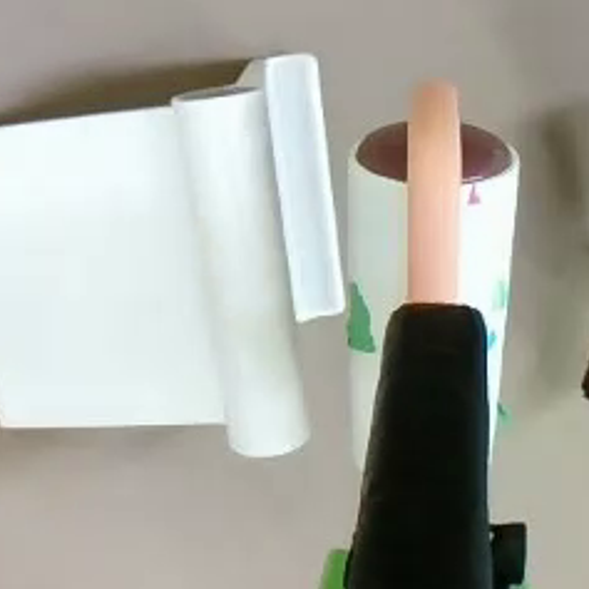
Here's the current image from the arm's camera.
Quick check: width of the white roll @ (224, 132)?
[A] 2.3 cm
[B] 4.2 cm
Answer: A
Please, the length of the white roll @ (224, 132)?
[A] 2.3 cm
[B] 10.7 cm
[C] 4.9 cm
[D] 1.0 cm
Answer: B
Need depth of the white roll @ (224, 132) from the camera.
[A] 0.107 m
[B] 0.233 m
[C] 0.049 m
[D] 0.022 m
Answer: B
